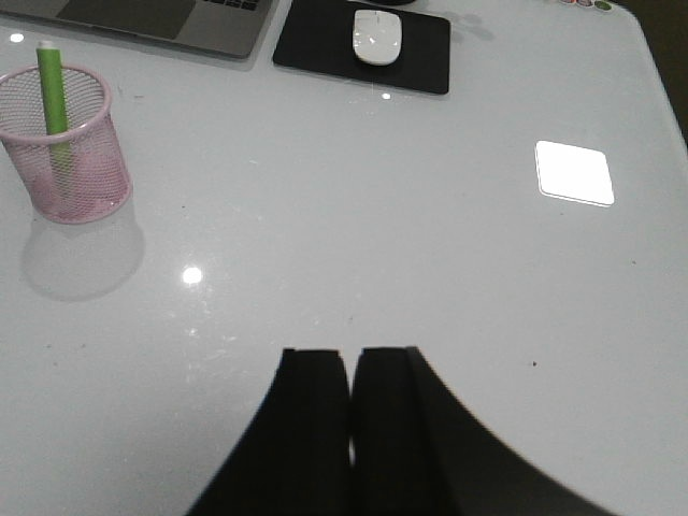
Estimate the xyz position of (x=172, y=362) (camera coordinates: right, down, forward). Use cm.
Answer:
(-12.3, 8.6, 38.9)

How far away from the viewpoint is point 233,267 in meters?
0.44

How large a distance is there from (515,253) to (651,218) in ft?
0.53

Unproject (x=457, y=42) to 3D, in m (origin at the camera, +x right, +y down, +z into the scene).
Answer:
(0.150, -0.261, 0.684)

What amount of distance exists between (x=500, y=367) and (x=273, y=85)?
1.245ft

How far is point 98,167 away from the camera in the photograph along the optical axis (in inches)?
16.48

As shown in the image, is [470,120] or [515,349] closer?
[515,349]

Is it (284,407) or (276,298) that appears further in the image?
(276,298)

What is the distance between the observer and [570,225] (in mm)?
517

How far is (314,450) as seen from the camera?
0.08 meters

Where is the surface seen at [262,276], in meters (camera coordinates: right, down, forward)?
(-0.065, 0.026, 0.441)

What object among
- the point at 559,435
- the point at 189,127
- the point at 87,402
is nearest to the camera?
the point at 87,402

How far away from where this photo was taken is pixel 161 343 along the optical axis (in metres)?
0.40

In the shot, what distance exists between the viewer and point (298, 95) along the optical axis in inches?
23.01

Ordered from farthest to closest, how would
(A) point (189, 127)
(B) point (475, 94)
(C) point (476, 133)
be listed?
(B) point (475, 94)
(C) point (476, 133)
(A) point (189, 127)

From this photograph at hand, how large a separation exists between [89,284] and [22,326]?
0.176 feet

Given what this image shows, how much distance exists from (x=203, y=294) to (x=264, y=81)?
27.9 centimetres

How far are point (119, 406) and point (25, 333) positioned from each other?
9.4 centimetres

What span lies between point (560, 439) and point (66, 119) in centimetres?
45.0

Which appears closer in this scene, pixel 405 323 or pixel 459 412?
pixel 459 412

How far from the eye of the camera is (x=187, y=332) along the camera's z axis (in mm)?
404

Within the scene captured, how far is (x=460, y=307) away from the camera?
17.58 inches

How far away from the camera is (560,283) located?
47.4 cm
